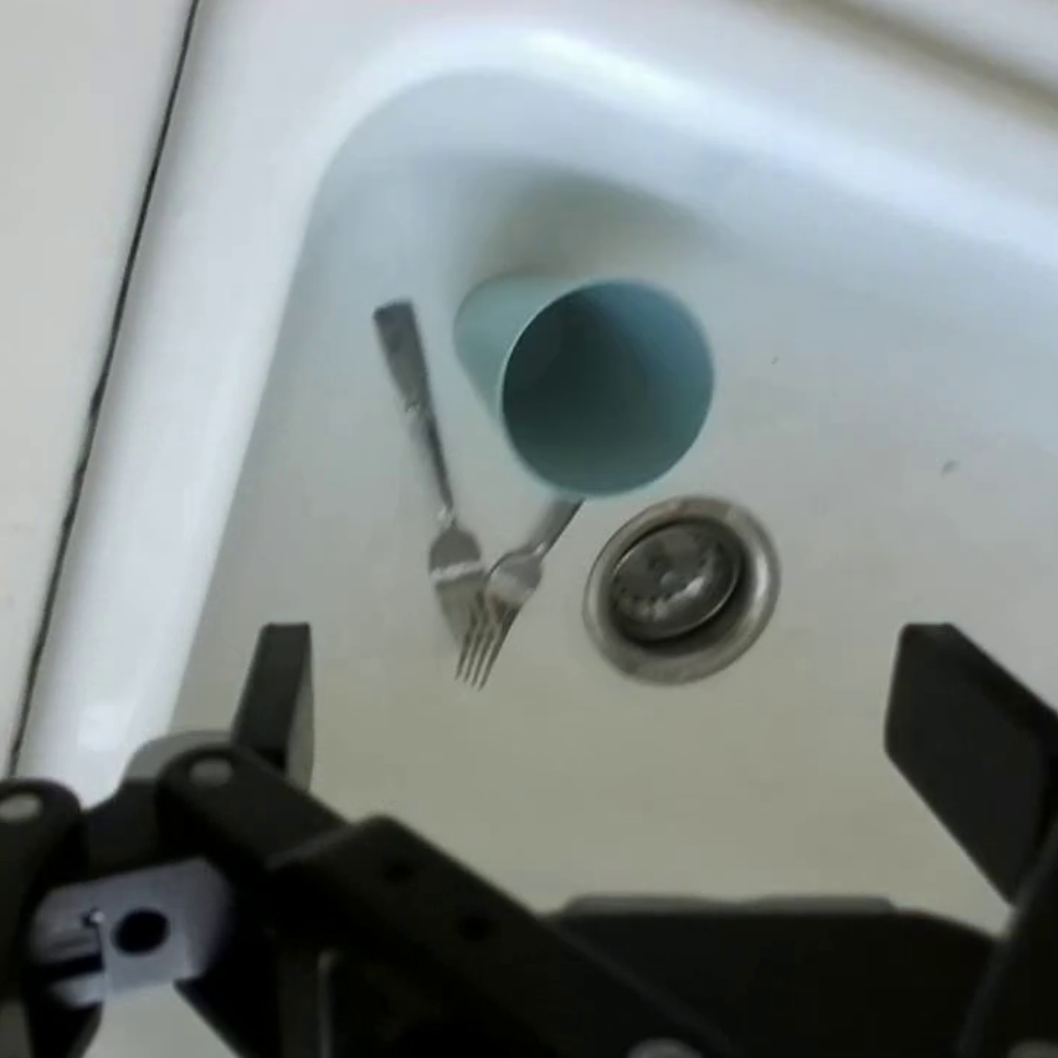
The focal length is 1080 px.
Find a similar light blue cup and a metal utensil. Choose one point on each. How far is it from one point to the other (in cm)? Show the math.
Similar light blue cup: at (581, 350), depth ≈ 50.9 cm
Metal utensil: at (457, 570), depth ≈ 57.2 cm
Difference in the image plane ≈ 12.0 cm
Depth difference = 57.2 - 50.9 = 6.3 cm
Distance = sqrt(difference in the image plane^2 + depth difference^2) = sqrt(12.0^2 + 6.3^2) = 13.6 cm
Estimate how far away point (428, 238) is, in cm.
51.1
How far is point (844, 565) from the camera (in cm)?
62.4
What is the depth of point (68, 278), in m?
0.318
